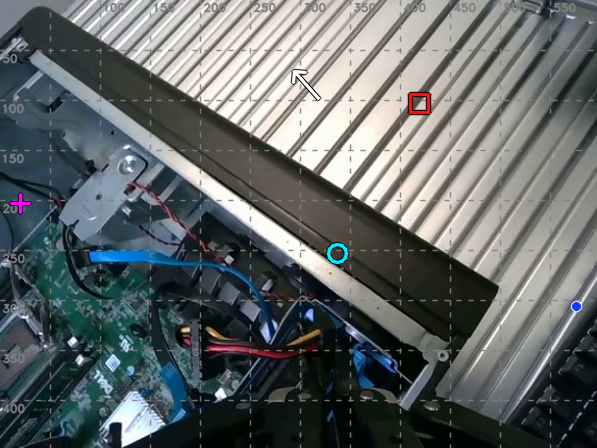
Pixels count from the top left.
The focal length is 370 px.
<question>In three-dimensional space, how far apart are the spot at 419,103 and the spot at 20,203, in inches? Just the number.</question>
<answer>17.5</answer>
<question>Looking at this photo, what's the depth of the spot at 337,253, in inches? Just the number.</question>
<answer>7.2</answer>
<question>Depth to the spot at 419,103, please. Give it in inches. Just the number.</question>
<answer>15.8</answer>
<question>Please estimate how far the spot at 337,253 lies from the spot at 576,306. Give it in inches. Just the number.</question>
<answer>9.8</answer>
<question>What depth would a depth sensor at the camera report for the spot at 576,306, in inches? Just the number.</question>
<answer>11.9</answer>
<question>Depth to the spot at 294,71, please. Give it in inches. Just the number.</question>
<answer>18.0</answer>
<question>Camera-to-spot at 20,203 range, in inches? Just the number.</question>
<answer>15.3</answer>
